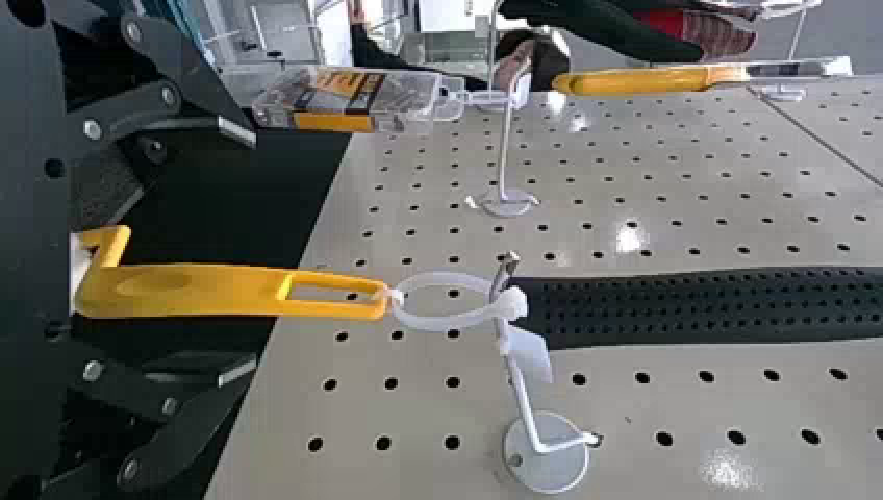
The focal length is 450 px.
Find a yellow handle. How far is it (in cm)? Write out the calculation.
Pixel: (688, 78)
Edges: (555, 85), (744, 76)
Size in pixels = √((744 - 555)² + (85 - 76)²) = 189 px
Physical size ≈ 9.9 cm
Depth = focal length × physical size / size in pixels = 450 × 9.9 / 189 = 23.6 cm
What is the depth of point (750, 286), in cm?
14.0
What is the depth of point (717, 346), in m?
0.217
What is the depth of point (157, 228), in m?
0.458
